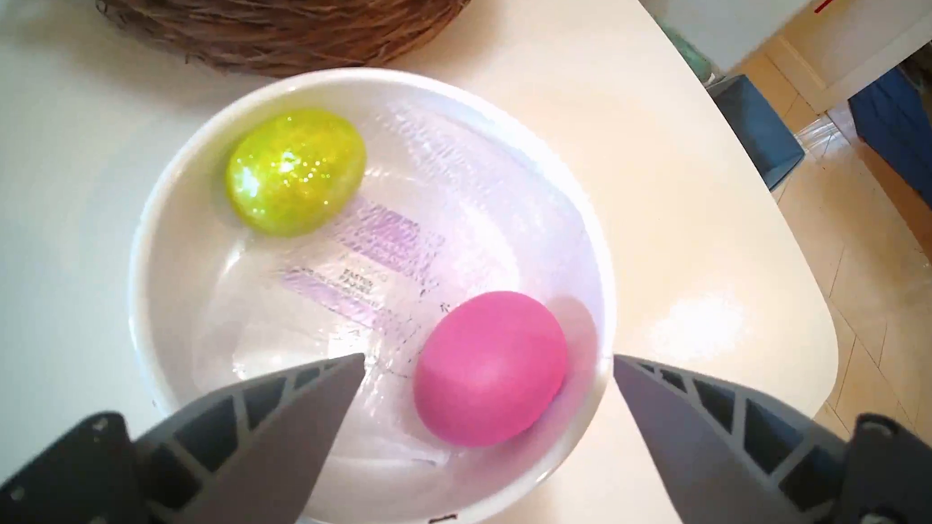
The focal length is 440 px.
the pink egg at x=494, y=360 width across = 3.8 cm
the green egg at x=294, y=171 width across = 4.2 cm
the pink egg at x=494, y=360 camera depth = 11.6 cm
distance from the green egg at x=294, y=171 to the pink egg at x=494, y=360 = 7.6 cm
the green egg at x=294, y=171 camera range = 12.0 cm
